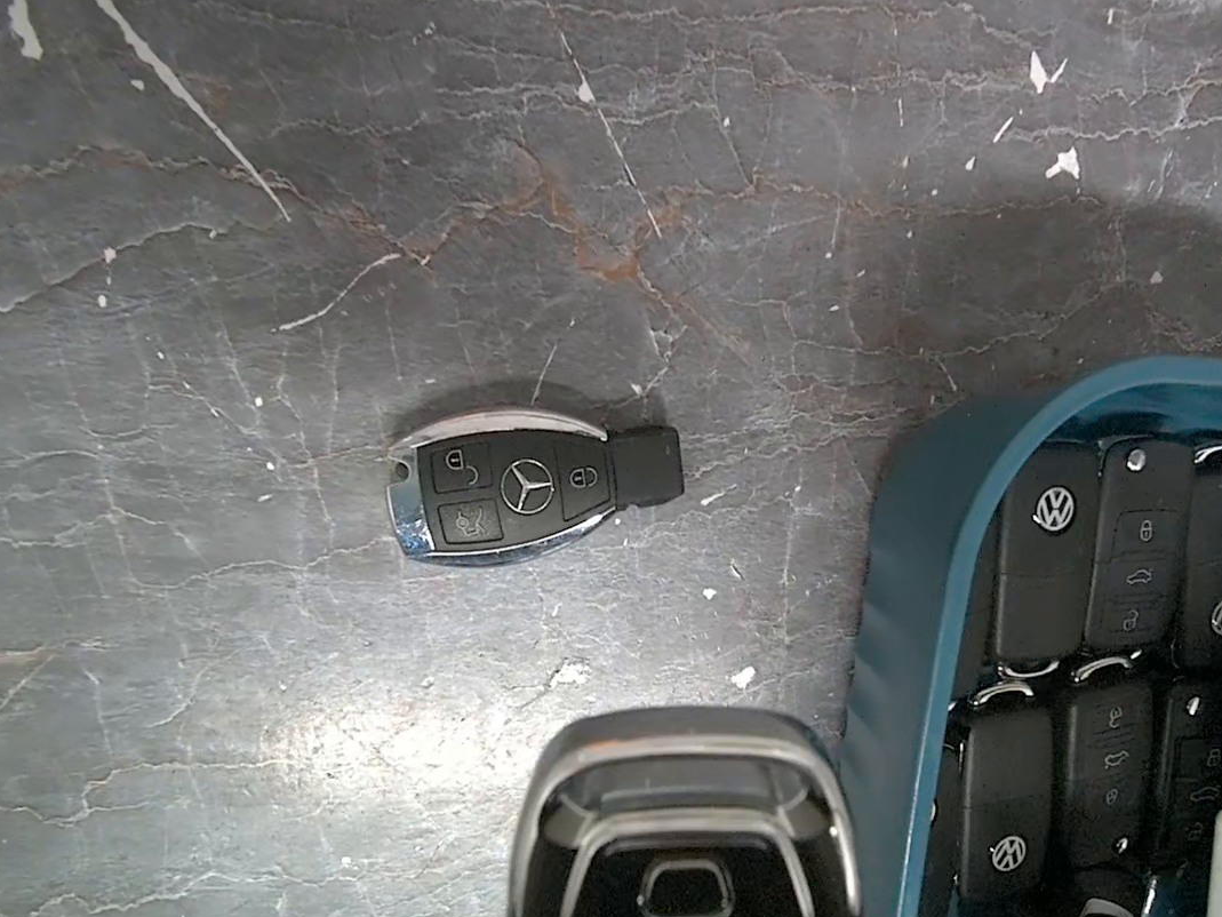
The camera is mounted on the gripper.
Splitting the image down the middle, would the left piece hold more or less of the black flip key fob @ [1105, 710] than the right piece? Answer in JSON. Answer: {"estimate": "less"}
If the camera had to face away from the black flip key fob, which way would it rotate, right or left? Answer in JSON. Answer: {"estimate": "left"}
